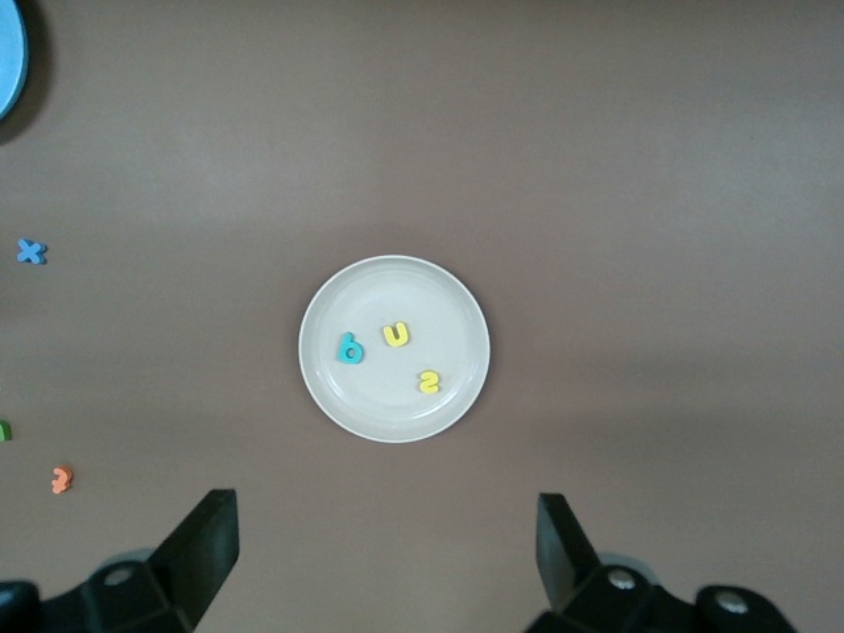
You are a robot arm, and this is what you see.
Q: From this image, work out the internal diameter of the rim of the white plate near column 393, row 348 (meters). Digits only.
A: 0.187
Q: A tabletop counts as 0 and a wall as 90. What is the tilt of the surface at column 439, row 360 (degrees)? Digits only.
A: 1
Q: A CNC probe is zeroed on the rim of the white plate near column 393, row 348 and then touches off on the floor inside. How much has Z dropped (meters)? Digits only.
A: 0.015
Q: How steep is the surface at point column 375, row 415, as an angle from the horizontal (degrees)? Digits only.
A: 20
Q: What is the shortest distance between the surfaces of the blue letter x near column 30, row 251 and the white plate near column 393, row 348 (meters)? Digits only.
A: 0.290
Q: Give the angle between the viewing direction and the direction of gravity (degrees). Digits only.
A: 9
